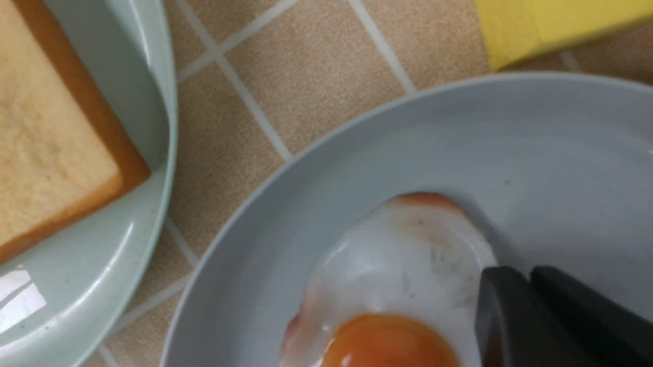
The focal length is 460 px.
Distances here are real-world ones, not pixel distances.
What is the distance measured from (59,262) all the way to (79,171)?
0.035 metres

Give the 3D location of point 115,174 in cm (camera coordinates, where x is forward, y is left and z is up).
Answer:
(11.5, 5.5, 0.4)

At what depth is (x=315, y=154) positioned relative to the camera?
0.377 feet

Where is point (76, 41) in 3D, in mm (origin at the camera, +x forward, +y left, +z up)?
(125, 70, 41)

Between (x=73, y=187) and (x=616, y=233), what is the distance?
0.469 feet

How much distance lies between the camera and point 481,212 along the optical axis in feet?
0.423

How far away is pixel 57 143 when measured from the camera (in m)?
0.114

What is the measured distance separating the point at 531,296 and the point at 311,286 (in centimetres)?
6.0

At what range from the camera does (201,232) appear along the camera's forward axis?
135 mm

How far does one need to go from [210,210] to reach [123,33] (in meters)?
0.053

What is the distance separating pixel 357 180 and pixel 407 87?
30 millimetres

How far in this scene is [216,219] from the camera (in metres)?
0.134

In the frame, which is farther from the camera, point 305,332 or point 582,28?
point 305,332

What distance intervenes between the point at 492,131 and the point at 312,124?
4.9 cm

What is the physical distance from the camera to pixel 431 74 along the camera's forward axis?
0.128m

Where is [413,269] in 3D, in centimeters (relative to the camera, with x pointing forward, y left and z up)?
(12.3, -2.1, -2.1)

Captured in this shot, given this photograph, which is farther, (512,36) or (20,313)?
(20,313)

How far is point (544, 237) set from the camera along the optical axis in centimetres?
12.9

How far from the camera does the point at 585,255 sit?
129 millimetres

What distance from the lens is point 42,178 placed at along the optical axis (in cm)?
11.4
